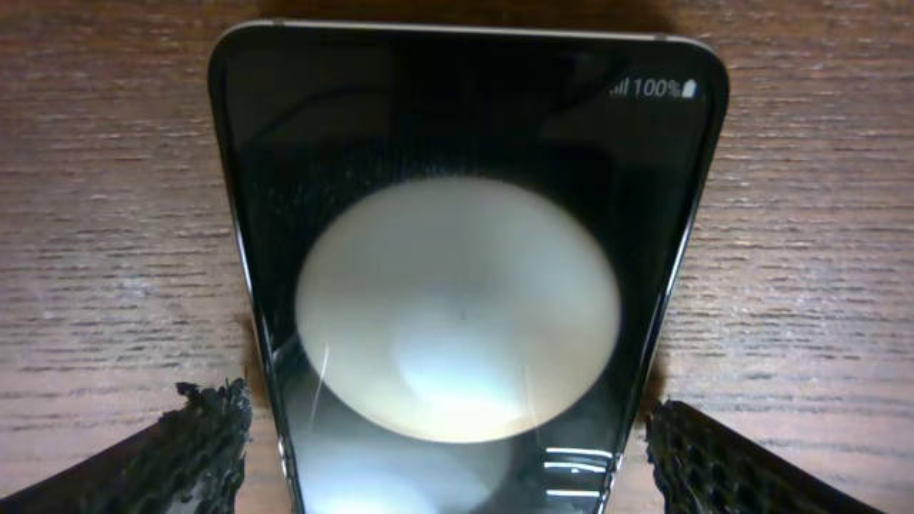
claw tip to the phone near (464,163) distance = 2.2 inches
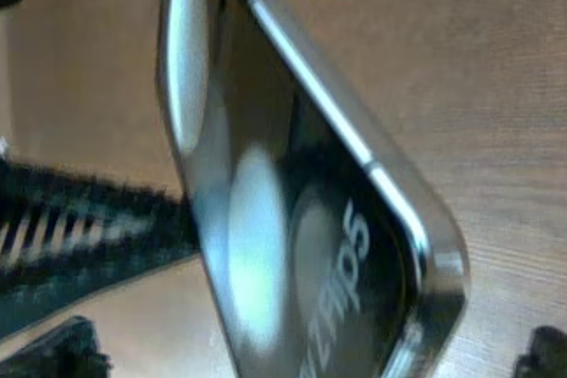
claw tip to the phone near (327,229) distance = 1.2 inches
